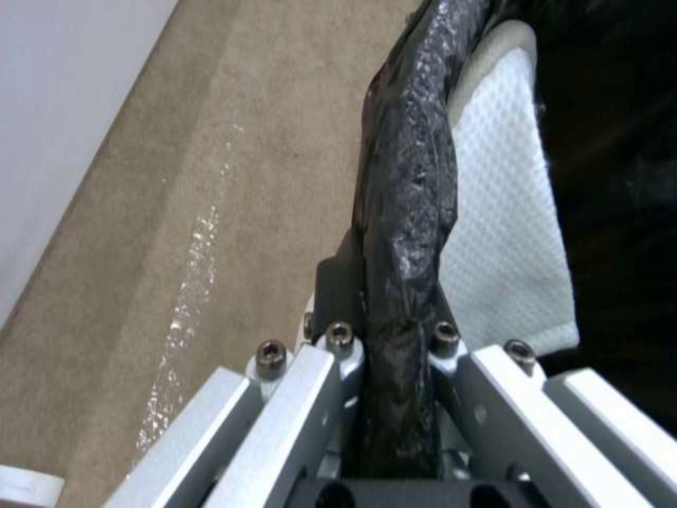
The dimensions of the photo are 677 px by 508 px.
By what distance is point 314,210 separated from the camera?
0.69 m

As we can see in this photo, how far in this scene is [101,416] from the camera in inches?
18.47

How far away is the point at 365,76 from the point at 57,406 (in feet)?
2.67

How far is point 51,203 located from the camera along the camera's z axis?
0.53 meters

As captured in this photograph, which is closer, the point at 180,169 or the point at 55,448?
the point at 55,448

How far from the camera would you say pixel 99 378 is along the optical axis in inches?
19.23

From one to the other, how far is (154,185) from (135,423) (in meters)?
0.32

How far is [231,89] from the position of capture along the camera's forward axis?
31.07 inches

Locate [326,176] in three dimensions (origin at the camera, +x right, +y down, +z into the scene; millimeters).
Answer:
(-23, -123, 739)

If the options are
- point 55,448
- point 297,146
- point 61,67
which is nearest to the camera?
point 55,448

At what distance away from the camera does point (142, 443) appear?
1.535 ft

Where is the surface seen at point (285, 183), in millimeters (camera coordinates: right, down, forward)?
(-106, -108, 709)

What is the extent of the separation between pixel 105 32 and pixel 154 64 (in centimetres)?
17.7

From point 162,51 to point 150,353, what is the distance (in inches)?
21.59

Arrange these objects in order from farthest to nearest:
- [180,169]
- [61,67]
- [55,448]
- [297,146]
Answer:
[297,146], [180,169], [61,67], [55,448]

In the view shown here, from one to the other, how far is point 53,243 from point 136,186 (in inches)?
5.64

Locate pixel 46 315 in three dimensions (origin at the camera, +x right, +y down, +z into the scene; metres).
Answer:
(-0.433, 0.069, 0.507)

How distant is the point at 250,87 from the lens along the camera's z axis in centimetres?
80.4

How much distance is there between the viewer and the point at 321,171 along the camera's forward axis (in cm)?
74.1

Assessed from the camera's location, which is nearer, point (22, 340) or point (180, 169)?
point (22, 340)

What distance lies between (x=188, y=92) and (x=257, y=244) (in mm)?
333

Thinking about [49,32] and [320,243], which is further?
[320,243]

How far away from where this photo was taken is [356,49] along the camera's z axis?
37.72 inches
